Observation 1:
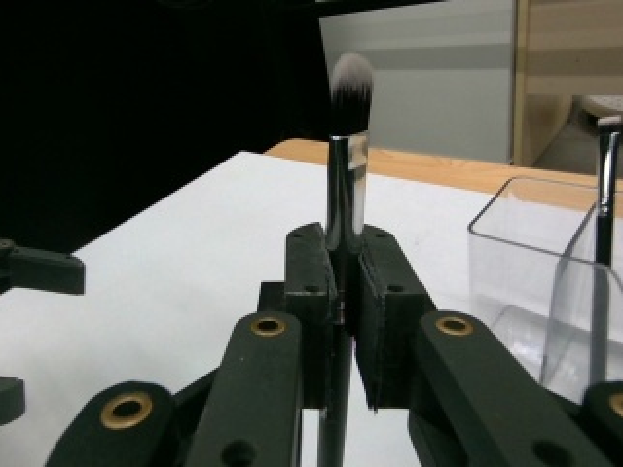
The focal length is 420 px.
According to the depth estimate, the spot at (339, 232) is nine centimetres from the camera.
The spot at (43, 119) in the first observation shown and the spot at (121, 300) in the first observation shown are ninety-one centimetres apart.
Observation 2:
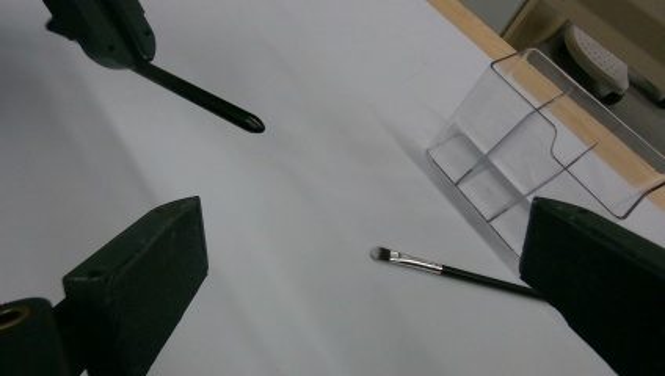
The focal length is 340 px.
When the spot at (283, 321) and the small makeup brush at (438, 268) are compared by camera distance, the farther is the small makeup brush at (438, 268).
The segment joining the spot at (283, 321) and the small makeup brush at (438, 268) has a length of twelve centimetres.
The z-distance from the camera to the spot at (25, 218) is twenty-one centimetres.
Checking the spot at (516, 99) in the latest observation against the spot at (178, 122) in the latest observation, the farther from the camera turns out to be the spot at (178, 122) in the latest observation.
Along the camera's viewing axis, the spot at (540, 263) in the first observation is nineteen centimetres out.
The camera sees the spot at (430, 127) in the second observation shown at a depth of thirty-three centimetres.
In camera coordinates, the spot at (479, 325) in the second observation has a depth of twenty-four centimetres.
